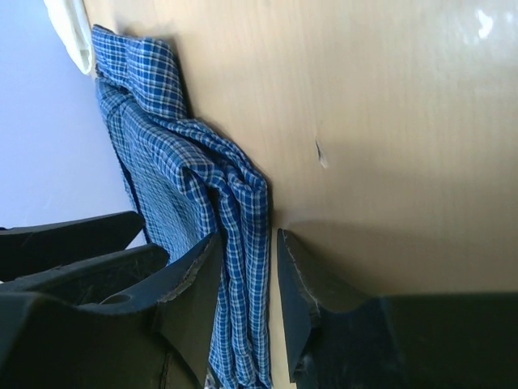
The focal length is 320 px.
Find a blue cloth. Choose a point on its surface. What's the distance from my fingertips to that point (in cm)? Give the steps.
Where the fingertips would meet: pixel (249, 238), depth ≈ 14.9 cm
Blue cloth: pixel (195, 186), depth ≈ 16.5 cm
Ahead = object depth - fingertip depth = 16.5 - 14.9 = 1.6 cm
Right of the fingertips ≈ -2.8 cm
Down from the fingertips ≈ -2.4 cm
Straight-line distance = sqrt(ahead^2 + right^2 + down^2) = sqrt(1.6^2 + (-2.8)^2 + (-2.4)^2) = 4.0 cm
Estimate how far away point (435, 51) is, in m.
0.066
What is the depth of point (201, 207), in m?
0.165
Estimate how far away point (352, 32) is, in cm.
8.1
